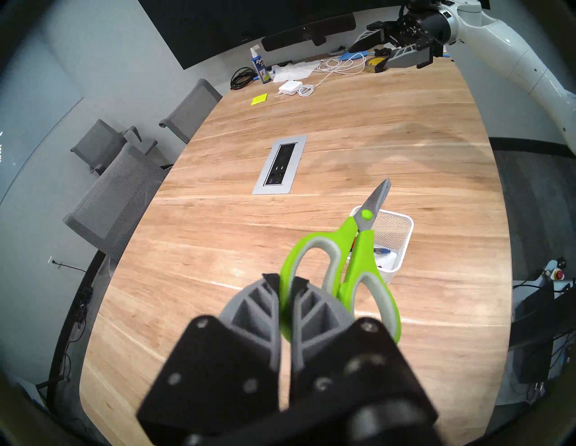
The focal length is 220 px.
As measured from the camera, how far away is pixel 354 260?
0.134 meters

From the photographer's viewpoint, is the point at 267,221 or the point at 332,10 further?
the point at 332,10

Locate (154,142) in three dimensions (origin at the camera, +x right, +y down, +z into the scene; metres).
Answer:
(-1.261, -0.753, 1.947)

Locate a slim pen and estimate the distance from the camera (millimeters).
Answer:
(381,250), 396 millimeters

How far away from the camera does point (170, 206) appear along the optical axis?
764 mm

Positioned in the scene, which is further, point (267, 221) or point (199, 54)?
point (199, 54)

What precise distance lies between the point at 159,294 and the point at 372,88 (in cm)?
96.4

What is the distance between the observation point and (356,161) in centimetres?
57.0

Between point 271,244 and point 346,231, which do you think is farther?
point 271,244

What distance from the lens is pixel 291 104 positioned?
86.8 cm

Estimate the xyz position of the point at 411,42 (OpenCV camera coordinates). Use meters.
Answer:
(0.213, -0.306, 0.312)

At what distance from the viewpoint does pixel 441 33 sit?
0.286 metres

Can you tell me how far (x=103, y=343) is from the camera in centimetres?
52.7

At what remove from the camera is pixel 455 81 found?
2.041 feet

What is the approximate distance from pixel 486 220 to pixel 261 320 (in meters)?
0.491

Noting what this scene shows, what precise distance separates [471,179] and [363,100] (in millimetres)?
459

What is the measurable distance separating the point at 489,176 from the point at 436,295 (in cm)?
30.4

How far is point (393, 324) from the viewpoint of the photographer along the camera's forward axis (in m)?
0.113

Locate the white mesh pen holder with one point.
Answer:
(401,236)
